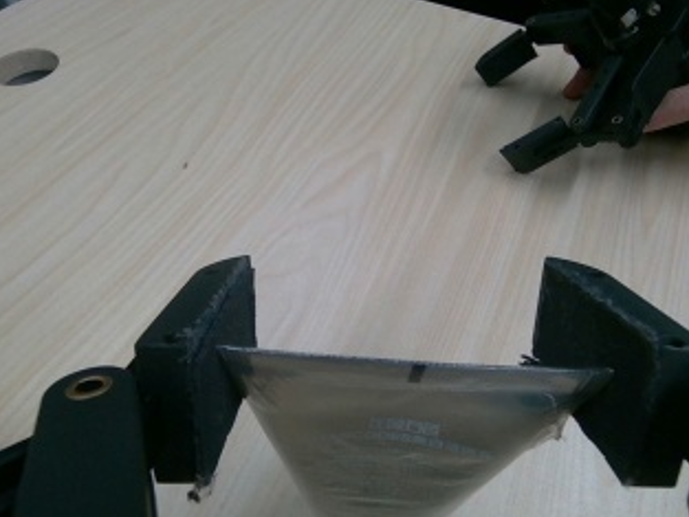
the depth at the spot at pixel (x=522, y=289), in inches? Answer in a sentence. Seen from the camera, the spot at pixel (x=522, y=289) lies at a depth of 10.1 inches.
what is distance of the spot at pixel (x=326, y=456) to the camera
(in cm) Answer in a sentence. The distance from the camera to the spot at pixel (x=326, y=456) is 8.5 centimetres.
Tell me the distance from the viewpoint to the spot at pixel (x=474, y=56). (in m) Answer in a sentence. The spot at pixel (x=474, y=56) lies at roughly 0.392 metres from the camera.
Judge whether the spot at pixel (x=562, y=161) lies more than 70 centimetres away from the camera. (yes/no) no
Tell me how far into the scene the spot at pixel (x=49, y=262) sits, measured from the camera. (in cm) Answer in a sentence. The spot at pixel (x=49, y=262) appears at a camera distance of 25.9 centimetres.
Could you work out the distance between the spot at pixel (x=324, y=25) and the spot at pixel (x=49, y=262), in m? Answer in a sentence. As the crow flies, the spot at pixel (x=324, y=25) to the spot at pixel (x=49, y=262) is 0.293 metres.
